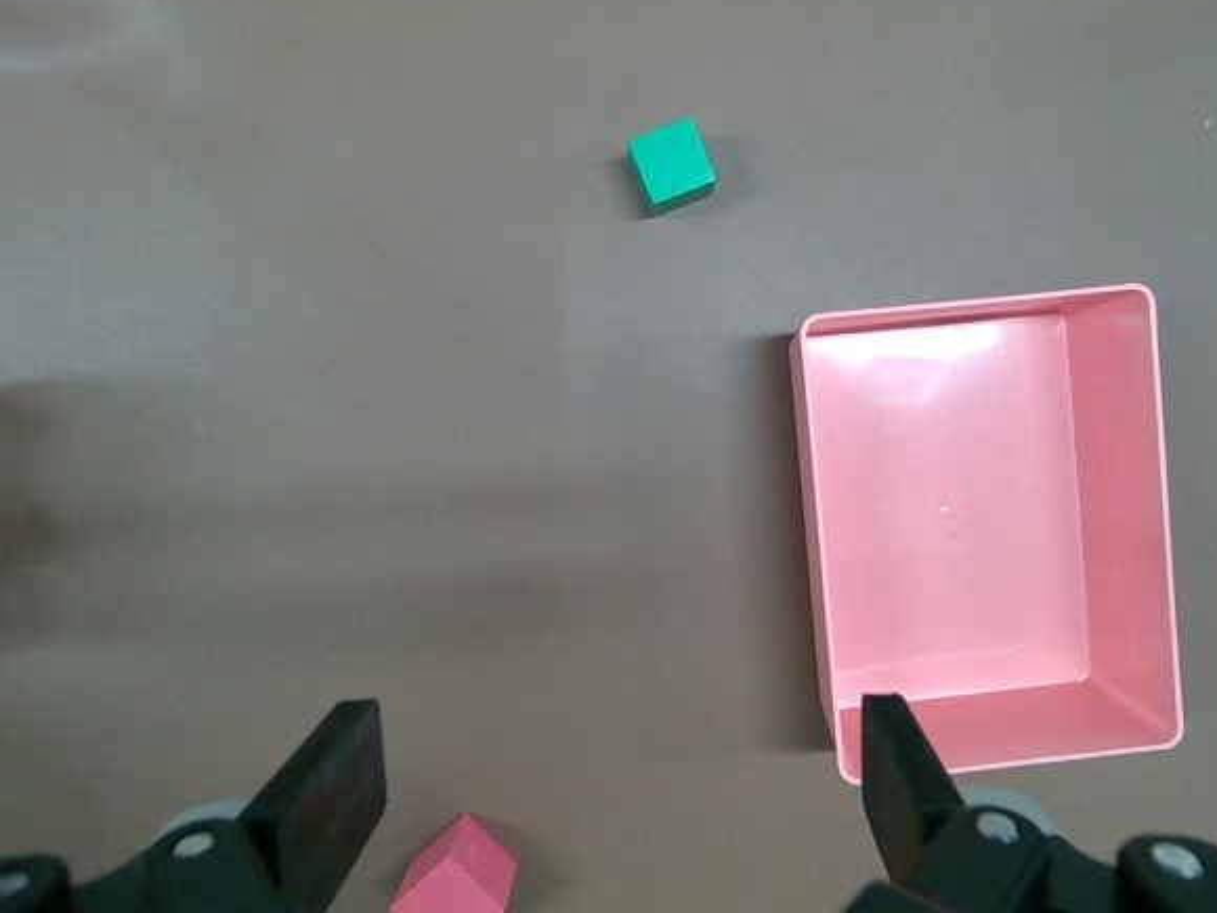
The estimated distance from the pink cube at [464, 872] to the green cube at [674, 168] is 530 millimeters.
The physical width of the green cube at [674, 168] comes out to 49 millimeters.
The distance from the camera to the green cube at [674, 168] is 576 millimeters.
